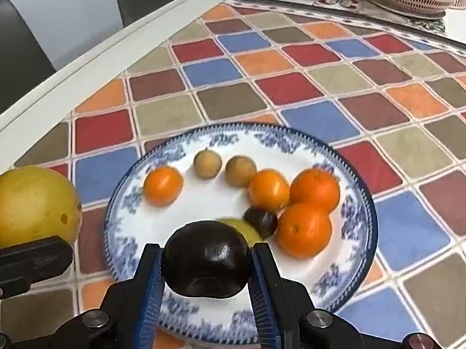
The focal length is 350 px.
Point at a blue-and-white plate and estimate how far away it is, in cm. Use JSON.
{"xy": [330, 277], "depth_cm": 22.4}
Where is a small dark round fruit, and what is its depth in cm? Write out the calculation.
Location: (205, 256)
Edge pixels: (162, 259), (249, 259)
Span in pixels = 249 - 162 = 87 px
True span ≈ 2.8 cm
Distance = focal length × true span / span in pixels = 350 × 2.8 / 87 = 11.3 cm
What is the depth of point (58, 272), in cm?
13.1
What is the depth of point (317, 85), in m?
0.418
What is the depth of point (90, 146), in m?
0.371
